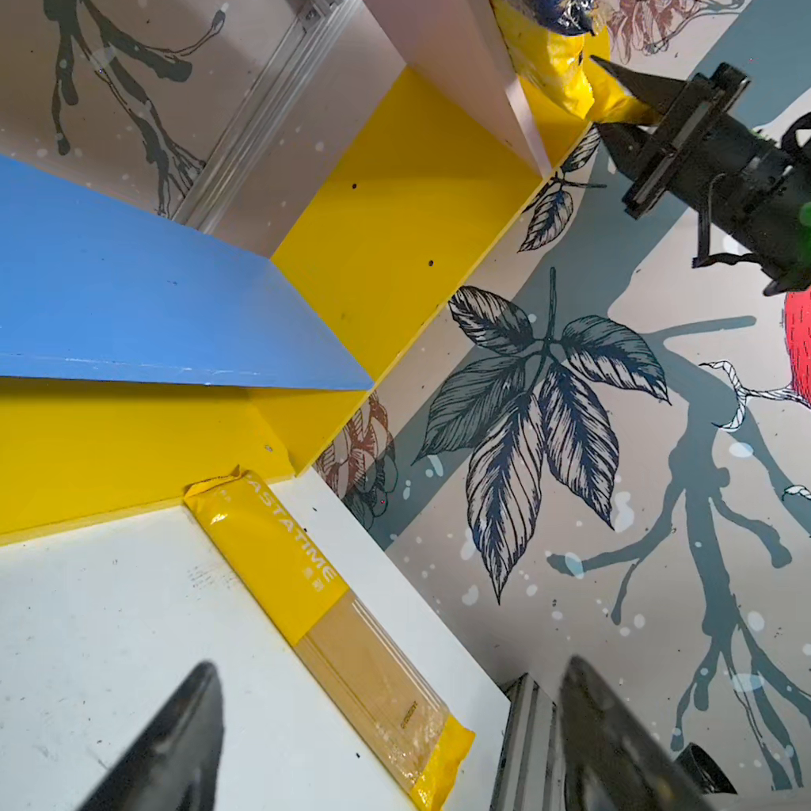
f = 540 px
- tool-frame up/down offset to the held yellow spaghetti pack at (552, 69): Up: 97 millimeters.
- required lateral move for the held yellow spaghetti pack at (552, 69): Right.
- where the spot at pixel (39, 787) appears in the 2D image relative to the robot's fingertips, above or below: Below.
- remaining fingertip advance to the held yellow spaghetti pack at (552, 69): 278 millimeters.
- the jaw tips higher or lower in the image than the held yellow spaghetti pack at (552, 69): Lower.
